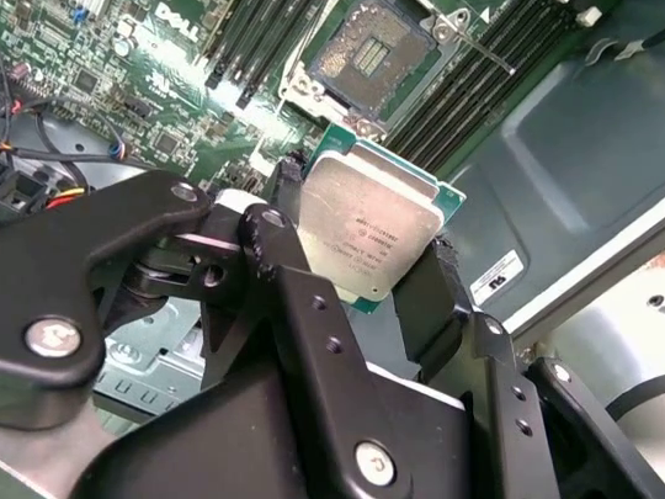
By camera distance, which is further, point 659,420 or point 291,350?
point 659,420

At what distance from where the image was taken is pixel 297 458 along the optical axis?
0.066 m

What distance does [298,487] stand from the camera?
6.3 cm

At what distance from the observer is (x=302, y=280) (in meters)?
0.092

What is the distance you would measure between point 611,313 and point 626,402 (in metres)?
0.069

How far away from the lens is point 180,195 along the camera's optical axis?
10.3cm

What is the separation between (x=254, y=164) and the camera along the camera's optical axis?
32.6 cm

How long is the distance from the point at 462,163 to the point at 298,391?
0.909 feet

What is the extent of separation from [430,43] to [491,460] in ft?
0.832

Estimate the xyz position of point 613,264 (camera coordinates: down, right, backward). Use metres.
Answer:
(0.006, 0.107, -0.185)

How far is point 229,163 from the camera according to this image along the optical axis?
1.068 feet

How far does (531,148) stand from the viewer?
27.5 centimetres

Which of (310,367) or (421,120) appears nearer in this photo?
(310,367)

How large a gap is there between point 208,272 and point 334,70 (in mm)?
211

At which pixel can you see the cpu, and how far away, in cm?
[370, 226], 15.0 cm

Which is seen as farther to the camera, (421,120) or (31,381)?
(421,120)

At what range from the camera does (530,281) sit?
0.218m

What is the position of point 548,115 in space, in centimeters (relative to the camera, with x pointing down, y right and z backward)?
(-7.7, 12.4, -28.0)
